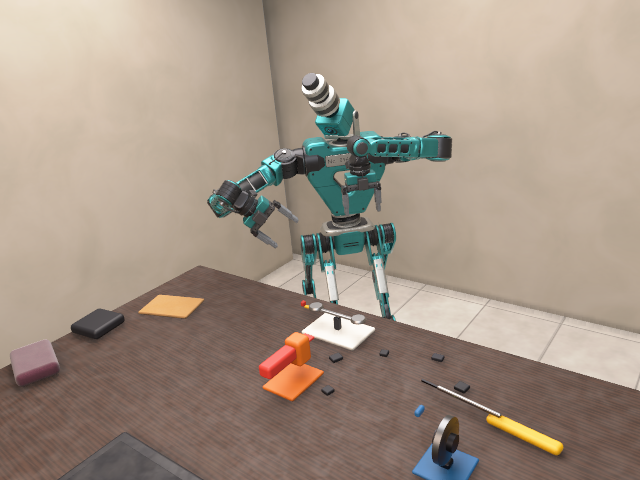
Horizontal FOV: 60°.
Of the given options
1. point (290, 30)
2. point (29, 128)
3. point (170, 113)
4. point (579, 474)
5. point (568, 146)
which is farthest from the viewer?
point (290, 30)

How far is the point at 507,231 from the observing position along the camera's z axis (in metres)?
2.908

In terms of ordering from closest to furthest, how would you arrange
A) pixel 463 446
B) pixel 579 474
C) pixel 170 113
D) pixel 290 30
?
pixel 579 474
pixel 463 446
pixel 170 113
pixel 290 30

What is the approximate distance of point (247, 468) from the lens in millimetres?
1140

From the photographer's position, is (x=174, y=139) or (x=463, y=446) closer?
(x=463, y=446)

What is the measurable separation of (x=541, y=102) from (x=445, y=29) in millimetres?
591

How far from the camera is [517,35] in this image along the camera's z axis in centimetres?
252.8

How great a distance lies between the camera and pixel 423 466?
109.3 cm

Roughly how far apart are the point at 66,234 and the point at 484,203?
6.795 feet

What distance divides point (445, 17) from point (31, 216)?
6.948 ft

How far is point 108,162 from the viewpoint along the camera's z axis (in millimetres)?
2599

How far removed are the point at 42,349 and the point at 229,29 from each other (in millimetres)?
2115

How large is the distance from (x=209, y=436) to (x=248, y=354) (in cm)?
31.5

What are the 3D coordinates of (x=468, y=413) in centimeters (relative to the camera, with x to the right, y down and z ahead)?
(33.1, 38.7, 123.1)

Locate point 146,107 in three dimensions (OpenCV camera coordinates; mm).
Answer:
(-853, -652, 2714)

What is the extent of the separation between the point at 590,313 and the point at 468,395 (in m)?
1.829

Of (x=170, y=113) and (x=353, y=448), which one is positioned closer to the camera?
(x=353, y=448)

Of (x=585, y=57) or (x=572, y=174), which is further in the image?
(x=572, y=174)

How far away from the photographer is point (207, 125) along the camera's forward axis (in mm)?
3042

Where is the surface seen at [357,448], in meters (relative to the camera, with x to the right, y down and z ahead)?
(0.079, 0.440, 1.164)

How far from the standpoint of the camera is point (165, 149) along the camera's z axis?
9.336ft

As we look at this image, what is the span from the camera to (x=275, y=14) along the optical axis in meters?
3.292

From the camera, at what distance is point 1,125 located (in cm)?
219.7
